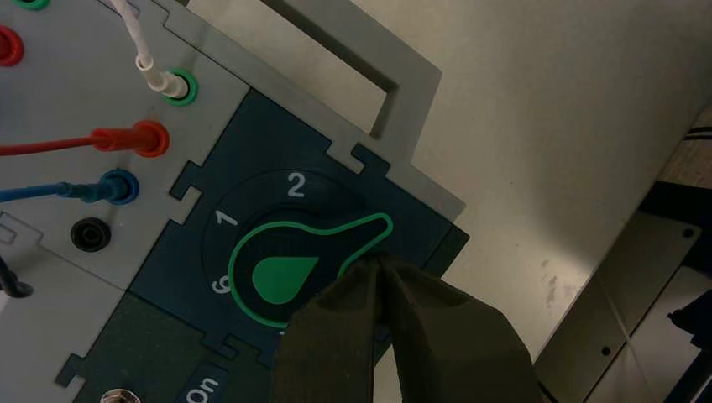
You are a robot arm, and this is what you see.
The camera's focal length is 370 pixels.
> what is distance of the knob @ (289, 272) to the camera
Approx. 5.2 inches.
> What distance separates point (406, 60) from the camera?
Approx. 5.6 inches.
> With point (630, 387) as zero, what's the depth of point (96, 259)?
Approx. -8.5 inches.
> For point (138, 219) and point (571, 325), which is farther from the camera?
Point (571, 325).
